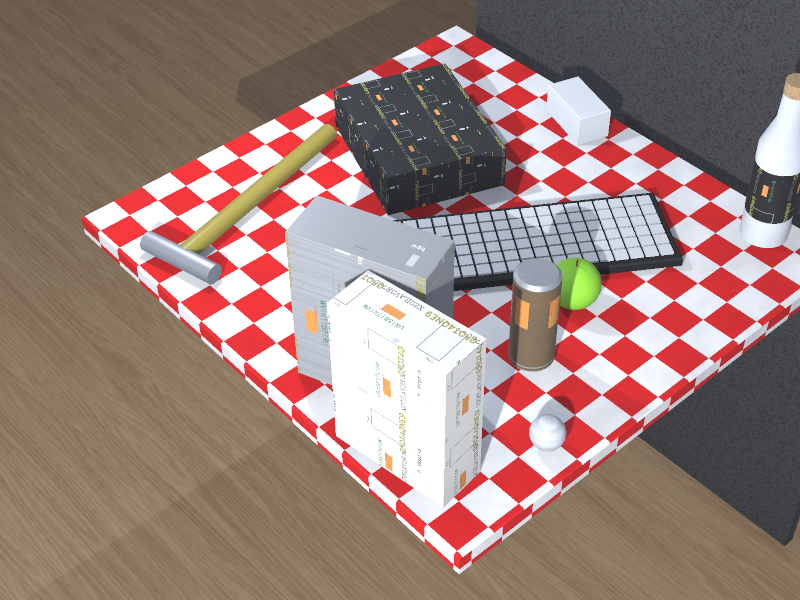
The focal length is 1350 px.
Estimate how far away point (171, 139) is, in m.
2.914
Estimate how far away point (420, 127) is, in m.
1.763
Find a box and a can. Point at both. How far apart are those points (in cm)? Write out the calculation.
Box: pixel (419, 138), depth ≈ 174.7 cm
Can: pixel (534, 314), depth ≈ 146.6 cm
Gap in the image plane ≈ 25.6 cm
Depth gap = 174.7 - 146.6 = 28.1 cm
Distance = sqrt(gap in the image plane^2 + depth gap^2) = sqrt(25.6^2 + 28.1^2) = 38.0 cm
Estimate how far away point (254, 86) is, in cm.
305.1
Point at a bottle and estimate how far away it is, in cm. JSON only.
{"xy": [775, 175], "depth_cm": 160.2}
